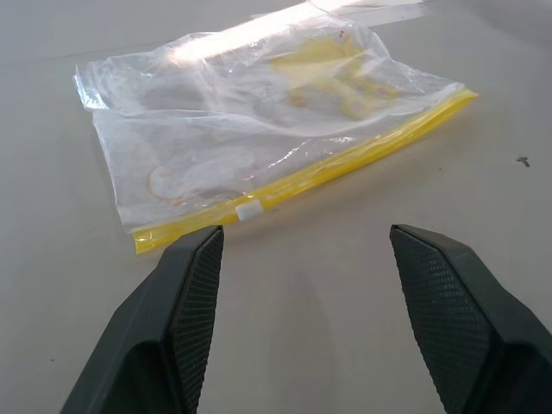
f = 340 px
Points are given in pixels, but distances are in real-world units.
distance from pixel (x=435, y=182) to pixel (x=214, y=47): 19.5 cm
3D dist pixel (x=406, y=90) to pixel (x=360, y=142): 7.2 cm
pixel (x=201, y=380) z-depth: 7.5 cm
